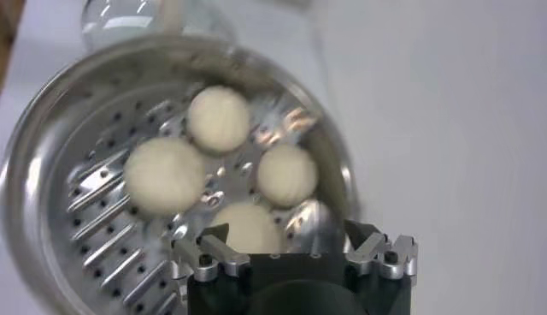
(1) From where the camera is, is the point at (293, 32) the more distant one compared to the point at (350, 165)? Yes or no?
Solution: Yes
(2) Which is the far one, the point at (341, 232) or the point at (457, 235)?
Solution: The point at (457, 235)
(3) Would you say the point at (158, 175) is behind the point at (362, 100), depth-wise, from the camera's view? Yes or no?
Solution: No
(4) Say how far the point at (293, 32) is from the point at (117, 266).
Solution: 0.674 m
